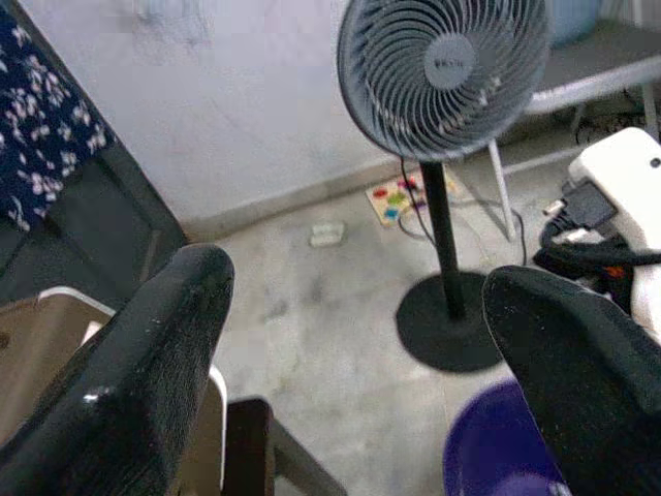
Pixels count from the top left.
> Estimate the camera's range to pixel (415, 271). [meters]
~1.12 m
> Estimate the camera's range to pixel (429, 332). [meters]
~0.97 m
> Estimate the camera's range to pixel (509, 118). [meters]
~0.55 m
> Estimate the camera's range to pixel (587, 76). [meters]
~0.86 m
